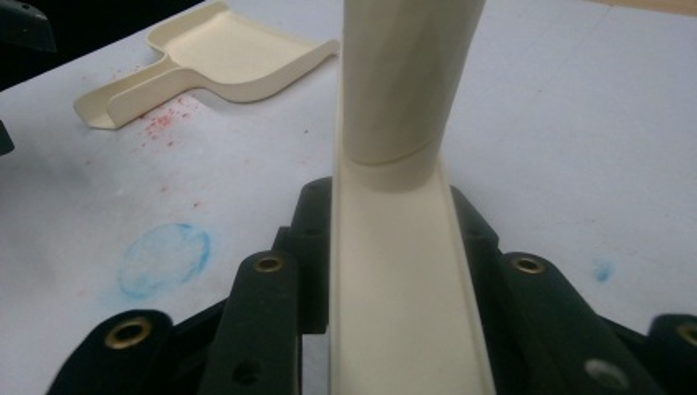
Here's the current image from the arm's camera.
Range to point (137, 168)? Answer in metres. Tell me briefly.
It's about 0.237 m away.
Range to point (295, 376)? Answer in metres. Tell me briefly.
It's about 0.048 m away.
Range to point (671, 371)? Answer in metres. Tell me briefly.
It's about 0.056 m away.
